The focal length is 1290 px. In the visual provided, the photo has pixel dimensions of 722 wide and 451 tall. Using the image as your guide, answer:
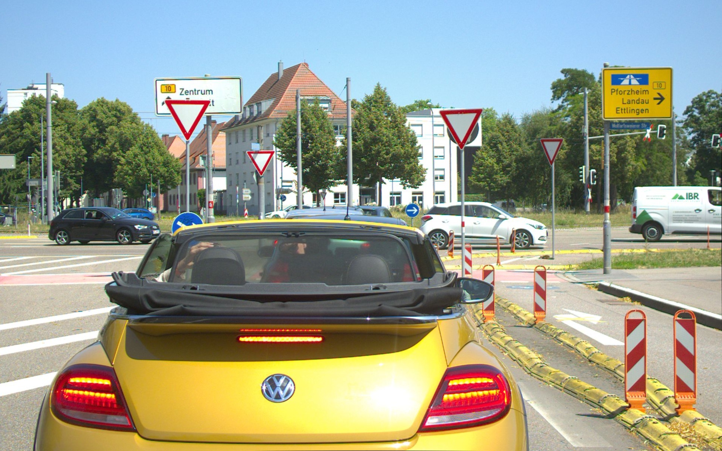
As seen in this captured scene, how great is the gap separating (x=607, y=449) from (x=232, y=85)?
65.8ft

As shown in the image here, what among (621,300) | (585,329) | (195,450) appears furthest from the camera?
(621,300)

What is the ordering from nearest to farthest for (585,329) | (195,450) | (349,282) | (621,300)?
(195,450) < (349,282) < (585,329) < (621,300)

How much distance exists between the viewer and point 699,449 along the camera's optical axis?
335 inches

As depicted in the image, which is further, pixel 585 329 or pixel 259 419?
pixel 585 329

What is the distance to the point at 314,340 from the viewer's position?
170 inches

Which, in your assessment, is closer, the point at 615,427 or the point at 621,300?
the point at 615,427

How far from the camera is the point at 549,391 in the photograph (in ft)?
35.1

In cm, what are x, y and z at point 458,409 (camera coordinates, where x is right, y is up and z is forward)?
(34, -64, 441)

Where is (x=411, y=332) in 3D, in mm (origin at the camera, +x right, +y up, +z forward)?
(183, -384, 4447)

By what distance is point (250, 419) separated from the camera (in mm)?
4203

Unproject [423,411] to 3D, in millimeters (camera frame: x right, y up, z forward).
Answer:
(217, -634, 4312)

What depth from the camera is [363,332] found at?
4.56 m

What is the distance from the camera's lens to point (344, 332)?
15.0ft

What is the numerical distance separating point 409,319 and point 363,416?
1.80ft

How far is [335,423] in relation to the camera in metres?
4.19

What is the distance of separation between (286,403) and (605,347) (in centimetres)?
1039

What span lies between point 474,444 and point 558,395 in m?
6.38

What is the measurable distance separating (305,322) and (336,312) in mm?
121

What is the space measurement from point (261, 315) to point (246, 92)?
23.0 metres

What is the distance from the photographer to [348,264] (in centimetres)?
556

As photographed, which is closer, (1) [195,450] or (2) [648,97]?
(1) [195,450]

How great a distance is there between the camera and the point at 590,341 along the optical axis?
14.5 meters
